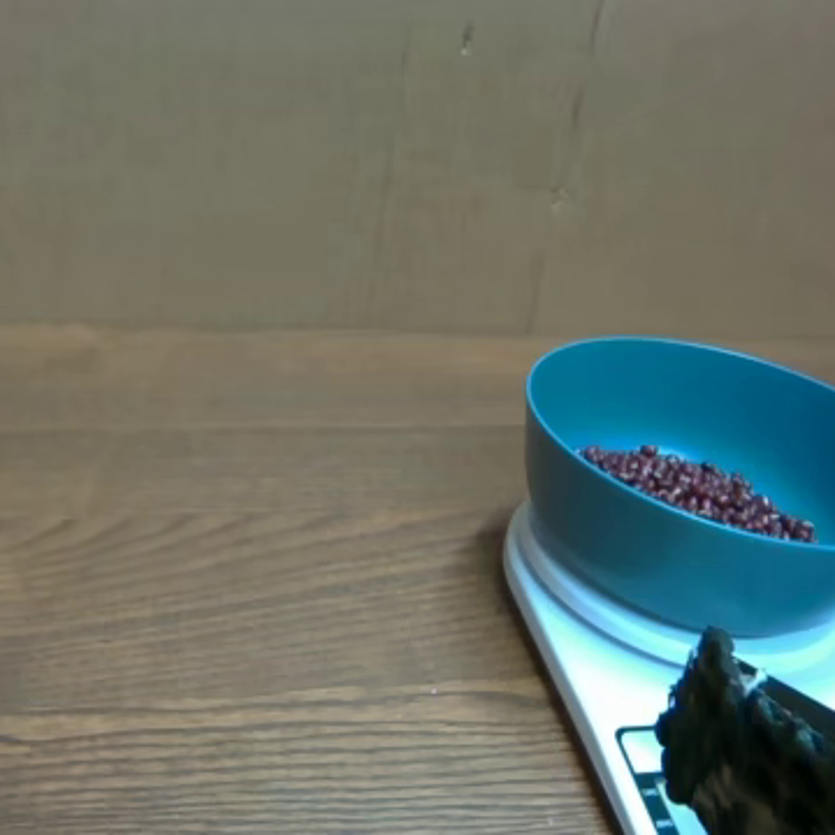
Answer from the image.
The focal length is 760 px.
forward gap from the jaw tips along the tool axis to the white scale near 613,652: 6.5in
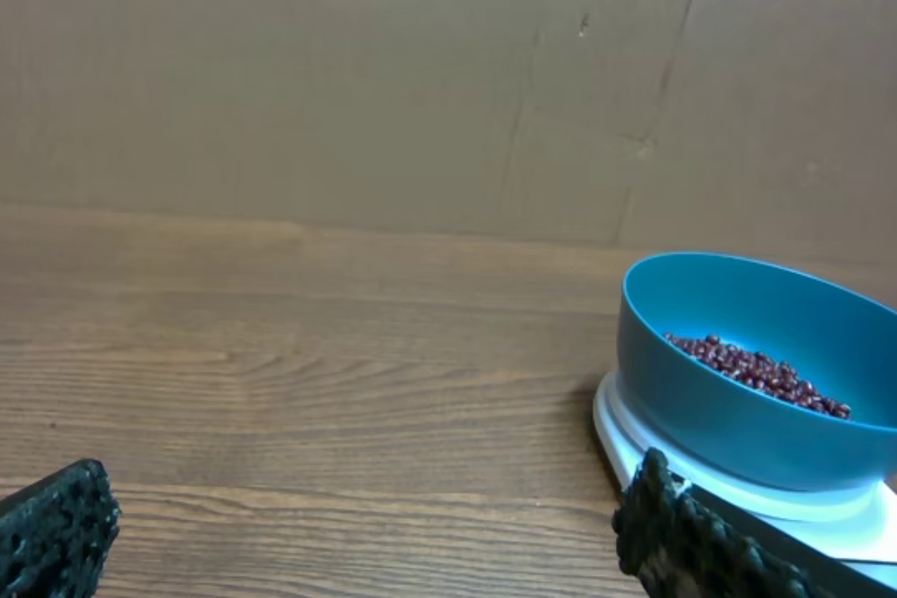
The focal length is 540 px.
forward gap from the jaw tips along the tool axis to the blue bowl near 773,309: 9.9in
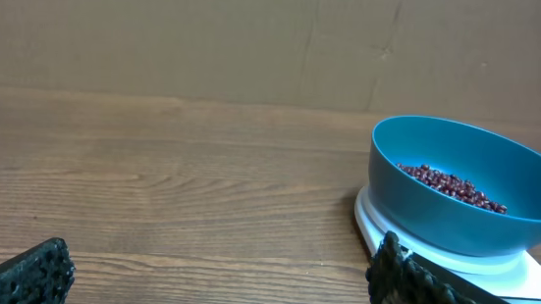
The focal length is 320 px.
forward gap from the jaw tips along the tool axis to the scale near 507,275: 5.1in
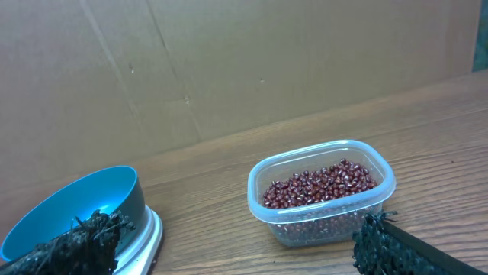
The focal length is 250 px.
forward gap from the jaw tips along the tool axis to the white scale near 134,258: 5.9in
